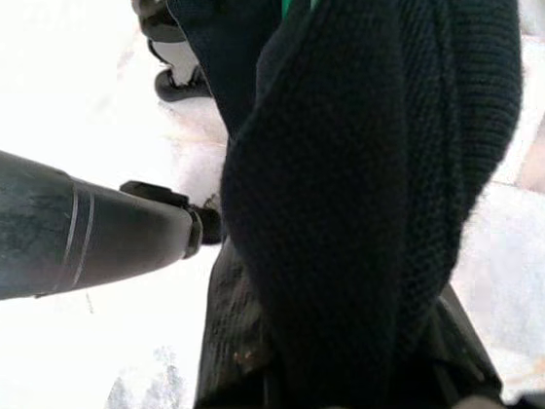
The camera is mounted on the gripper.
Operator: The point at 2,270 is how far from the point at 48,275? Measure in inches.
Robot: Straight line: 1.1in.
Operator: From this vantage point, how far off is the point at 48,275? Measure in inches.
Robot: Somewhere near 8.4in.
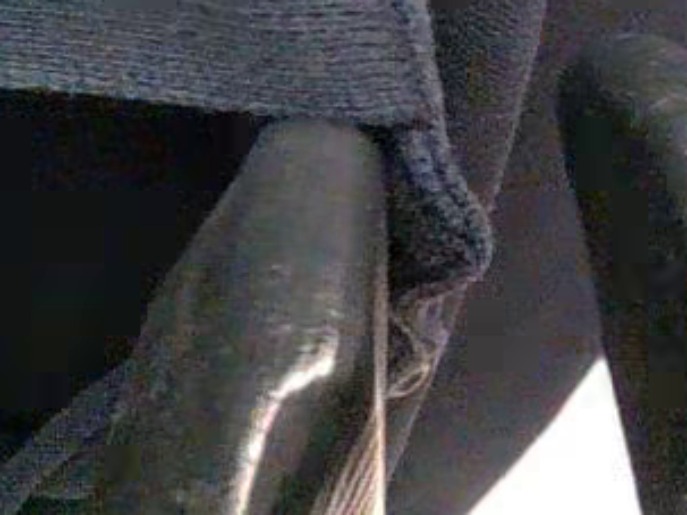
Operator: The point at 239,57 is how far from the point at 361,7? Measure in inches.
Robot: Straight line: 0.5in.
Operator: From this vantage point, how far off is the point at 223,293? Measure in inches.
Robot: Somewhere near 2.5in.
